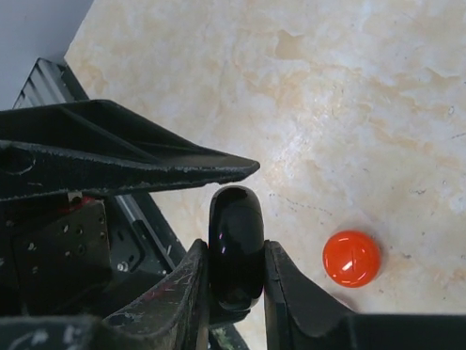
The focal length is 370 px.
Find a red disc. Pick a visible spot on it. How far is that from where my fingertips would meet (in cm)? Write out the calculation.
Where the fingertips would meet: pixel (243, 247), depth ~ 14.9 cm
Red disc: pixel (351, 254), depth ~ 30.6 cm
Ahead = object depth - fingertip depth = 30.6 - 14.9 = 15.7 cm
Right of the fingertips ~ 8.6 cm
Down from the fingertips ~ 2.8 cm
Straight-line distance = sqrt(ahead**2 + right**2 + down**2) = sqrt(15.7**2 + 8.6**2 + 2.8**2) = 18.1 cm
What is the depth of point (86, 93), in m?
0.546
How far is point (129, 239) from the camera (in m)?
0.474
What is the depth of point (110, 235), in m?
0.488
